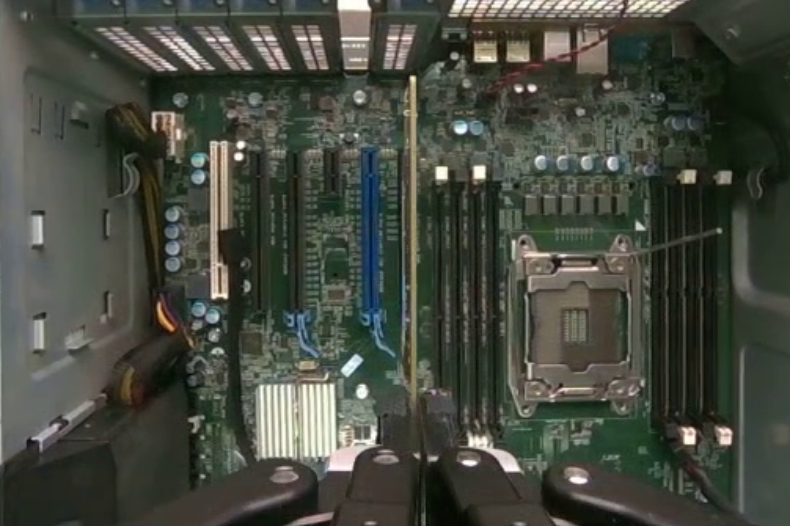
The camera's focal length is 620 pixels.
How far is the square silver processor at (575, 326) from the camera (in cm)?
34.8
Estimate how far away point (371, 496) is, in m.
0.095
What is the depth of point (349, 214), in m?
0.348
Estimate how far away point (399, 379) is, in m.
0.348
